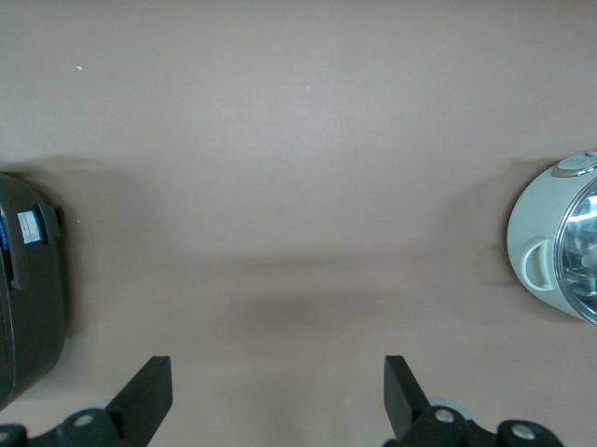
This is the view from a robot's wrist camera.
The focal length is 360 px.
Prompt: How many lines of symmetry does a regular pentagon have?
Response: A regular pentagon has five lines of symmetry.

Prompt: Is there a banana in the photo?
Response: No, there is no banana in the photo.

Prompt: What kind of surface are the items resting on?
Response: A plain, beige-grey surface

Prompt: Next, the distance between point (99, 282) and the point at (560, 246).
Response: 707 millimeters

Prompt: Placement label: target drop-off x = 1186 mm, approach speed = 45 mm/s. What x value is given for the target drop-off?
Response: 1186 mm

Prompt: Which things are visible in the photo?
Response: The photo shows a dark container-like object with a white label, a pale green rounded object with a handle and a clear section, and two black gripper fingers.

